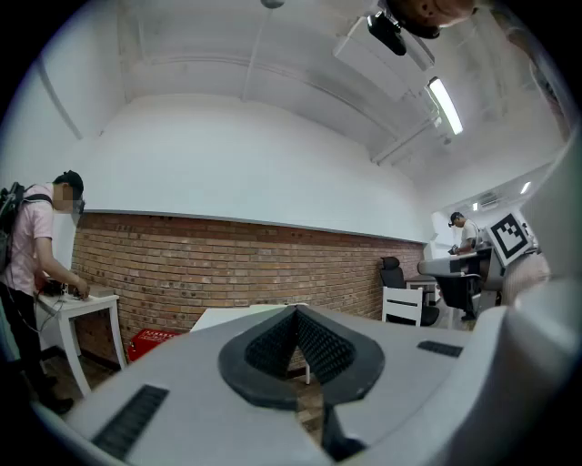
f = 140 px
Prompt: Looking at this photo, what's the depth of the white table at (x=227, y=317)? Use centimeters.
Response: about 74.5cm

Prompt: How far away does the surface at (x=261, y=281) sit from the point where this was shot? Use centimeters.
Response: about 106.9cm

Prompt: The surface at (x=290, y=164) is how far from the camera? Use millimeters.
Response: about 1264mm

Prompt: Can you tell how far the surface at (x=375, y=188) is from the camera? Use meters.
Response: about 1.759m

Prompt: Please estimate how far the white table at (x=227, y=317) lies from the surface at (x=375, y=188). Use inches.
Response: about 88.0in

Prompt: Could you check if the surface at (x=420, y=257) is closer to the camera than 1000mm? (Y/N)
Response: N

